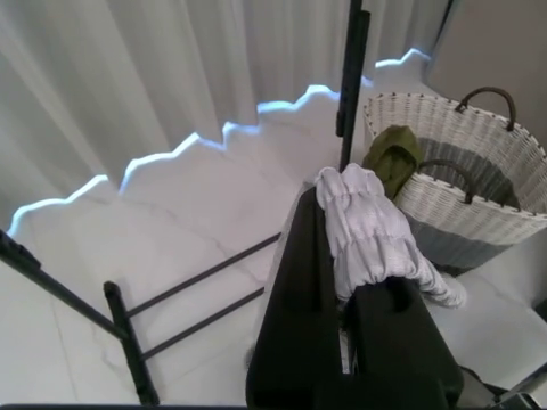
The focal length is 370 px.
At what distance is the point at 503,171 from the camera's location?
0.966 metres

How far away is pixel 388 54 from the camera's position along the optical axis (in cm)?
176.4

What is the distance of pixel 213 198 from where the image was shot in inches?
54.77

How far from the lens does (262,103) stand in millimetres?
1609

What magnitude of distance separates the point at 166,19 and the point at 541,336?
1465 millimetres

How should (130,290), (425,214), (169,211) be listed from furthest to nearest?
(169,211) → (130,290) → (425,214)

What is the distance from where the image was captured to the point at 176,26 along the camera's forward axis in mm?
1169

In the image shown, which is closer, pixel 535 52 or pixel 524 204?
pixel 524 204

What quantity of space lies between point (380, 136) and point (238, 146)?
2.708 feet

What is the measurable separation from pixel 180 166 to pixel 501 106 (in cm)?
132.9

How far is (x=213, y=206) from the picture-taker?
1.370 metres

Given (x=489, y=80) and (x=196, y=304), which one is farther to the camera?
(x=489, y=80)

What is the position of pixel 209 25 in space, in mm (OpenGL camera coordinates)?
(-207, 585, -1220)

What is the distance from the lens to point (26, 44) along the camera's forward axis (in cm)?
101.8

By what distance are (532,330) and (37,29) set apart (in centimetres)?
162.1

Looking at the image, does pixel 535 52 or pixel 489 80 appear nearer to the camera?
pixel 535 52

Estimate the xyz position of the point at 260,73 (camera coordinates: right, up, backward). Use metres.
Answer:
(-0.048, 0.520, -1.468)

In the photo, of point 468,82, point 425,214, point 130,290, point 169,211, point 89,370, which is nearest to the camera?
point 425,214

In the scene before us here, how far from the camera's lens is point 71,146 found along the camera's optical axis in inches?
51.69

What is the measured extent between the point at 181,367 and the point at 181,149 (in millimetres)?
844

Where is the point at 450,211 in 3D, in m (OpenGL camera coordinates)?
(0.402, -0.014, -0.810)

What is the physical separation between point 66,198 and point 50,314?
44.9cm

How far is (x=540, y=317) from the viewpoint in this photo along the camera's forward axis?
1.051 metres
